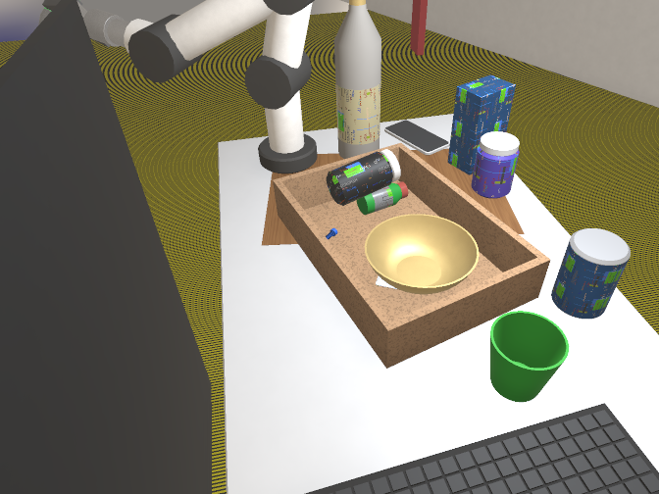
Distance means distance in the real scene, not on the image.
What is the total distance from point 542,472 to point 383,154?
526mm

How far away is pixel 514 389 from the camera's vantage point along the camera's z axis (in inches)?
22.44

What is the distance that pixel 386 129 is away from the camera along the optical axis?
3.660 ft

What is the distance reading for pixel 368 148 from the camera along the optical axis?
1013 millimetres

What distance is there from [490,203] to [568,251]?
10.39 inches

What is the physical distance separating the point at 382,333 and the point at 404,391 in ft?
0.253

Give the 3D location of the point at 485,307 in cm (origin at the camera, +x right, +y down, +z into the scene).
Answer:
(21.1, 8.1, 66.2)

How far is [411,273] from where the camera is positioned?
0.756 metres

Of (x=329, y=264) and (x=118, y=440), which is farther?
(x=118, y=440)

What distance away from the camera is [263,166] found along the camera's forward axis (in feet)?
3.349

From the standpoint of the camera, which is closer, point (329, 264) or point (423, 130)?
point (329, 264)

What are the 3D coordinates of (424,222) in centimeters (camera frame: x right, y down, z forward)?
(15.3, -4.1, 79.4)

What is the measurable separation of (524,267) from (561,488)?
0.275 m

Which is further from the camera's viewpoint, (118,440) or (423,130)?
(423,130)

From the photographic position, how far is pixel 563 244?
80.3 centimetres

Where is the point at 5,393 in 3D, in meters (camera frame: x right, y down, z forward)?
(-0.320, 0.145, 0.500)

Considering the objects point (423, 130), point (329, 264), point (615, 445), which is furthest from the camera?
point (423, 130)

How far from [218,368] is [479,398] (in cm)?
130.3

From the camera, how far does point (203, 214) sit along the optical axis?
2447 millimetres

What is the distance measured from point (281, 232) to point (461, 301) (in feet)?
1.172

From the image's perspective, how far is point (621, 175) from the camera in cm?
253.6

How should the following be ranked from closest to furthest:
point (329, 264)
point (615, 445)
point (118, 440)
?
point (615, 445) → point (329, 264) → point (118, 440)

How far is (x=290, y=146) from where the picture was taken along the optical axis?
3.254 feet
